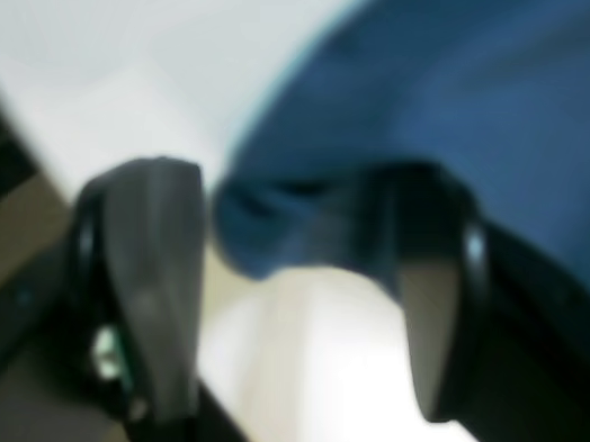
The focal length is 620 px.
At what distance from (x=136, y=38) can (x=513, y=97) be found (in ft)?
0.308

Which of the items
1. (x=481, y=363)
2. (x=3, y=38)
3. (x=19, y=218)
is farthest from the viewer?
(x=19, y=218)

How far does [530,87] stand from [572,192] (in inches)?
1.28

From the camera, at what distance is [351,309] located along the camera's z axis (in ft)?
0.567

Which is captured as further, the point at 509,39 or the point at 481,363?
the point at 509,39

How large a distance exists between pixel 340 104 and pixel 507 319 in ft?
0.265

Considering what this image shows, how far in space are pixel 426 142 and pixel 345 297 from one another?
4.8 cm

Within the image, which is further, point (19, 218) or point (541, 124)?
point (19, 218)

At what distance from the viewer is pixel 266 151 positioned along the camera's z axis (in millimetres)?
149

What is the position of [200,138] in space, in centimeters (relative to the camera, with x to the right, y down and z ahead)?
(-2.3, -2.0, 15.0)

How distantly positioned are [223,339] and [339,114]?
6.9cm

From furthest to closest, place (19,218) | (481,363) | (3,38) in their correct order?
(19,218) → (3,38) → (481,363)

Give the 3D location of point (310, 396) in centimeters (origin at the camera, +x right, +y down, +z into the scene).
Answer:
(0.4, 5.2, 18.0)

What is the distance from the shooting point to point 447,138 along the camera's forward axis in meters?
0.156

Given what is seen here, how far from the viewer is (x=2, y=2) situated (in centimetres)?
13.5

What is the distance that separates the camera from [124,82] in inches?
5.65

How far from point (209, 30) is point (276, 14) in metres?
0.016

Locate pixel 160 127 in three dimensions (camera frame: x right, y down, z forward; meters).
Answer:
(-0.032, -0.022, 0.148)

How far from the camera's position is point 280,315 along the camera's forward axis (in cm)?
17.0

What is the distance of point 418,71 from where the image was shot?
14.8cm

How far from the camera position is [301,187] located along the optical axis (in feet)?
0.482

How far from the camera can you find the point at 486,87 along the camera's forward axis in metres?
0.155
